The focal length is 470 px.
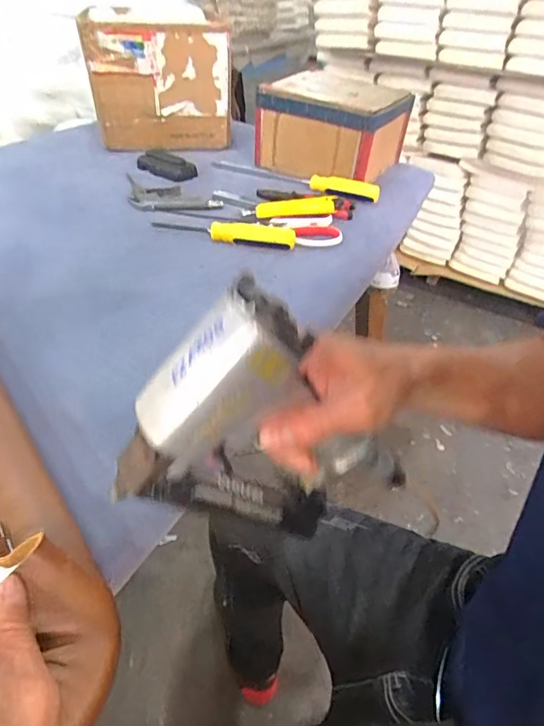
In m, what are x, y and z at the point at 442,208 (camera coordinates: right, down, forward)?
(0.635, -0.574, 1.767)

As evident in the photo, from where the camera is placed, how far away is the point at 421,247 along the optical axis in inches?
75.74

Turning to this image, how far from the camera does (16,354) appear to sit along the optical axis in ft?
1.465

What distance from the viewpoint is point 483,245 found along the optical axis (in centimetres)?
182.5

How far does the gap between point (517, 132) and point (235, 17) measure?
112.4 centimetres

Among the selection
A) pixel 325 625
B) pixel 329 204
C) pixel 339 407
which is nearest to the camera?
pixel 339 407

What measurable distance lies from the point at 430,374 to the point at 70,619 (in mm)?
255

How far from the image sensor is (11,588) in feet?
0.755

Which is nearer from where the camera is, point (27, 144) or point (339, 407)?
point (339, 407)

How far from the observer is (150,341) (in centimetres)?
49.6

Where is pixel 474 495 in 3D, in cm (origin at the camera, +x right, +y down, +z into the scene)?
(55.4, 36.2, 129.8)

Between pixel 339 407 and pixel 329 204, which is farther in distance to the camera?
pixel 329 204

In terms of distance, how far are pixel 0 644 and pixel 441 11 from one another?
1.789 m

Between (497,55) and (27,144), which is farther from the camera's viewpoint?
(497,55)

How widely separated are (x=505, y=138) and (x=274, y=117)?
1.126 metres

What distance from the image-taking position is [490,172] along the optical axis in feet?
5.412

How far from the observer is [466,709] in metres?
0.361

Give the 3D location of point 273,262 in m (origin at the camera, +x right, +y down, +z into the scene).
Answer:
(0.001, -0.130, 0.617)

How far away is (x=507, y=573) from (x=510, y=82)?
157.5 cm

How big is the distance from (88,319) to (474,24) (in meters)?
1.540

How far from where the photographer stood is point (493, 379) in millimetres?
354

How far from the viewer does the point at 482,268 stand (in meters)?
1.876

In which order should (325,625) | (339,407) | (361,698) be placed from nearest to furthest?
(339,407), (361,698), (325,625)
